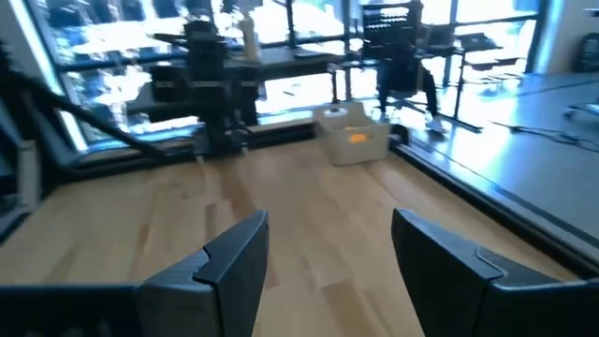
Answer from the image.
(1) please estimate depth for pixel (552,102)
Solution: Somewhere near 348.8 cm.
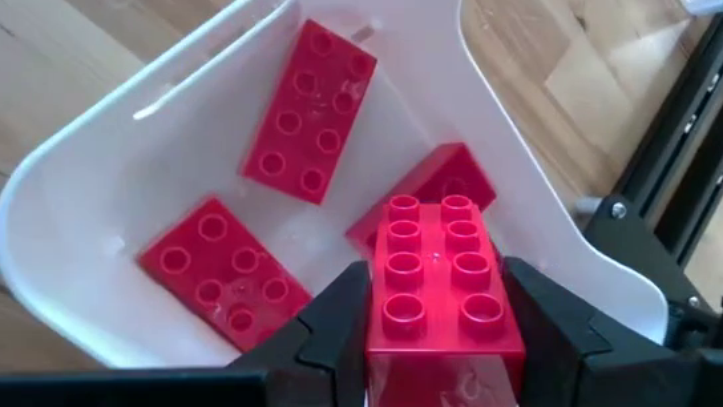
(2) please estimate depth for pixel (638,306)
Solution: Somewhere near 19.9 cm.
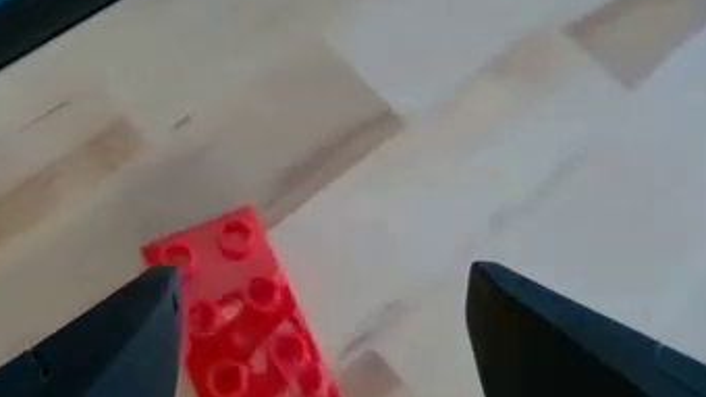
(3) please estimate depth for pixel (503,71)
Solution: Somewhere near 23.3 cm.
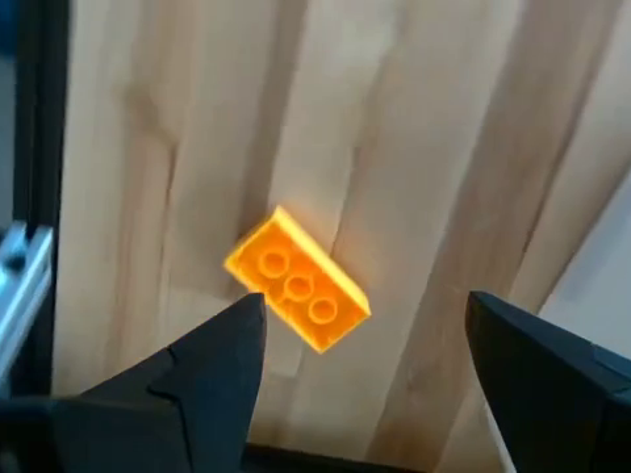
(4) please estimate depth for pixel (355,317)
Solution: Somewhere near 19.3 cm.
